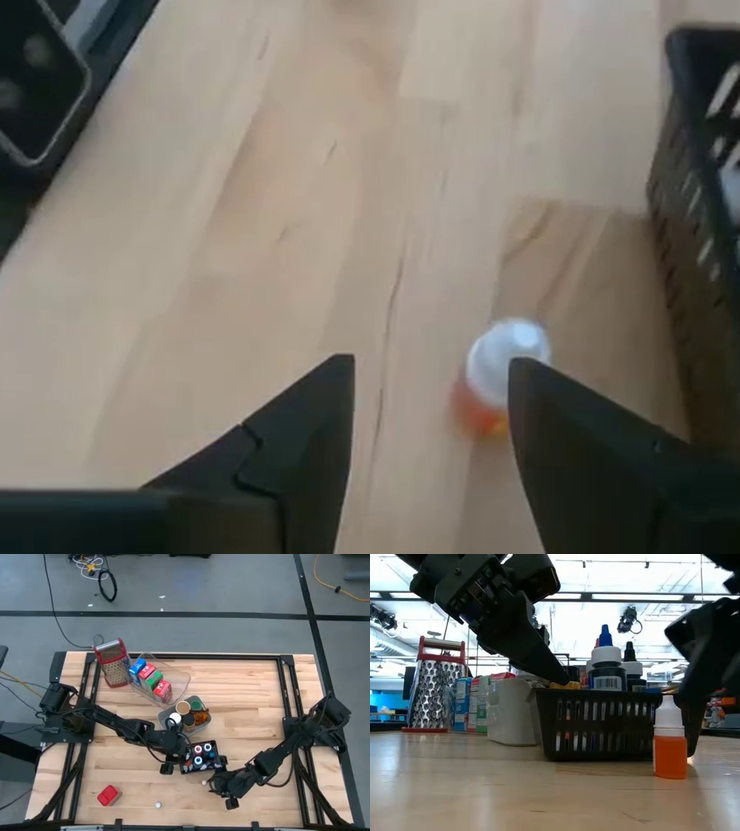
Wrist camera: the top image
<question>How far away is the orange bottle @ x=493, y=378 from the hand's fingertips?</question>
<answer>around 1.7 centimeters</answer>
